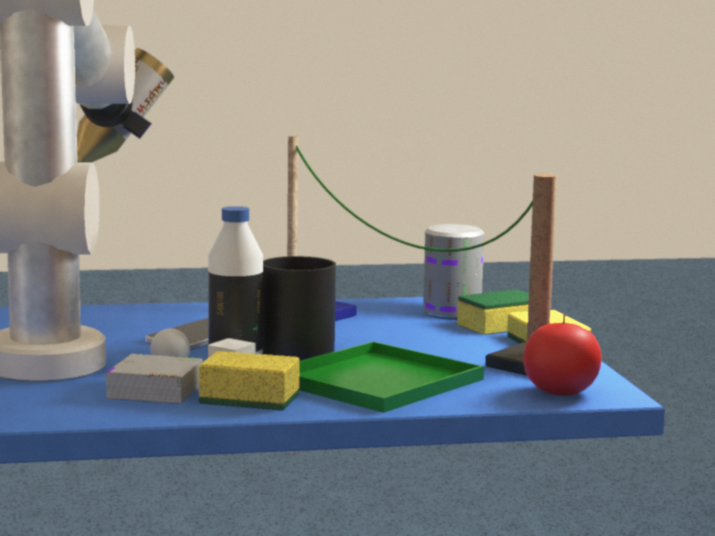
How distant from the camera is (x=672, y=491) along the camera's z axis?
3.62 metres

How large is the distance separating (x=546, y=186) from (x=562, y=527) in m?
1.92

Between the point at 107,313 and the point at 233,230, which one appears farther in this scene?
the point at 107,313

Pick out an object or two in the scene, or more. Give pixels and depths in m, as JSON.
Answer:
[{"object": "can", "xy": [451, 268], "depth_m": 1.850}, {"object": "mug", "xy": [298, 306], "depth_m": 1.635}]

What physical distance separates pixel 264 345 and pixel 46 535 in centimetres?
177.7

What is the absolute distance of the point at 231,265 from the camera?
5.258ft

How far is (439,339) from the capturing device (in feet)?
5.79

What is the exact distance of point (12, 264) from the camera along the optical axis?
61.59 inches

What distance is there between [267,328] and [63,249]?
24.5cm

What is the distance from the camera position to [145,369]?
1507 millimetres

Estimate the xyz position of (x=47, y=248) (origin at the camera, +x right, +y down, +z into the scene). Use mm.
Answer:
(-322, -20, 1551)

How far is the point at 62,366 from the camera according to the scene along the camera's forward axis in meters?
1.55

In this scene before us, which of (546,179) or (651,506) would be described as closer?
(546,179)

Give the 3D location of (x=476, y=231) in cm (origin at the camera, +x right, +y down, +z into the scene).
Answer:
(14.9, -4.5, 185.8)

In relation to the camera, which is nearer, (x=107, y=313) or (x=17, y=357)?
(x=17, y=357)

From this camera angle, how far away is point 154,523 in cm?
335.3

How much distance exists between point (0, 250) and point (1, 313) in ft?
1.02

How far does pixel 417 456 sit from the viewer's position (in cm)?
384.7
